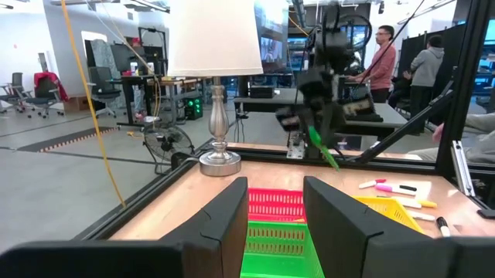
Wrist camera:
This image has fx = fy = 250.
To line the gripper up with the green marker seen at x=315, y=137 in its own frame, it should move 11.3 centimetres right and 10.0 centimetres down.
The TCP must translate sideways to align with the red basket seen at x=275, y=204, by 4.4 centimetres right.
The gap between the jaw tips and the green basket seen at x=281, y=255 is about 34.8 centimetres.
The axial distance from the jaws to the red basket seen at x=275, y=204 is 36.1 centimetres.
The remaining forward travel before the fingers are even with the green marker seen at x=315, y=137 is 35.4 centimetres.
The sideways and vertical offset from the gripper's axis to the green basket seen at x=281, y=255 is 4.1 centimetres right and 26.2 centimetres down.
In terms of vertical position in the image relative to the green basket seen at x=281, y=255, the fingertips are further up.
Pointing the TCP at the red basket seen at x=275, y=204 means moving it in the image down.
